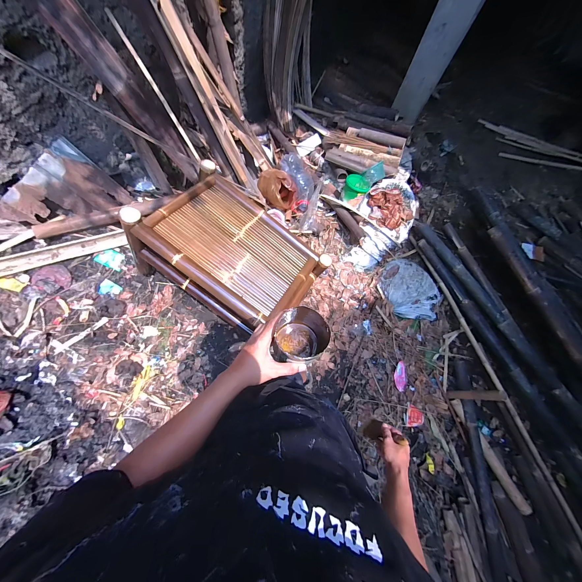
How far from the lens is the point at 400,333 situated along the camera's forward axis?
1.799 meters

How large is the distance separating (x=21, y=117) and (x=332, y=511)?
1.907m

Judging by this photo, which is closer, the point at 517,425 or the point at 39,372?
the point at 39,372

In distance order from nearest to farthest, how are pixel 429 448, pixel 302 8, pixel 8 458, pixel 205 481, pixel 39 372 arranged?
pixel 205 481 → pixel 8 458 → pixel 39 372 → pixel 429 448 → pixel 302 8

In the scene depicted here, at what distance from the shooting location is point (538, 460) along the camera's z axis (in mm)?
1616

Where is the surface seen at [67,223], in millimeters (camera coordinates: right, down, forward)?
(-1275, -384, 1399)

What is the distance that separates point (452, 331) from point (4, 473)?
8.609 ft

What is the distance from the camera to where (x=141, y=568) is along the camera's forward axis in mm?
158

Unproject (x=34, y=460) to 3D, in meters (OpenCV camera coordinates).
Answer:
(-1.063, 0.702, 1.015)

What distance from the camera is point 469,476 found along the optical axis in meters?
1.550

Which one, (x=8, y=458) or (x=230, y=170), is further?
(x=230, y=170)

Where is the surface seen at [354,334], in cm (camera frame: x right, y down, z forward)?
(43.8, 30.1, 169.2)

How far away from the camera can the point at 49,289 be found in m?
1.303

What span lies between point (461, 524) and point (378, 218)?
1.902m

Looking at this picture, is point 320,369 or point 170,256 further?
point 320,369

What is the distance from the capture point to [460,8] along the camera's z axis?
1369 millimetres

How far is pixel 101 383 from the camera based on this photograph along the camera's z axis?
1222 mm

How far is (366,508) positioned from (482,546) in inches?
78.16

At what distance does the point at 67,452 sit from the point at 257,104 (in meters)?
2.649

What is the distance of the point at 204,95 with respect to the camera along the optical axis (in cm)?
124.8

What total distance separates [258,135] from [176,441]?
2.455 m

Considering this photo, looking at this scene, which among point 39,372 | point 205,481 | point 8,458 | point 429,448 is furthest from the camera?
point 429,448

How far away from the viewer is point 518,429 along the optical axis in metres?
1.695
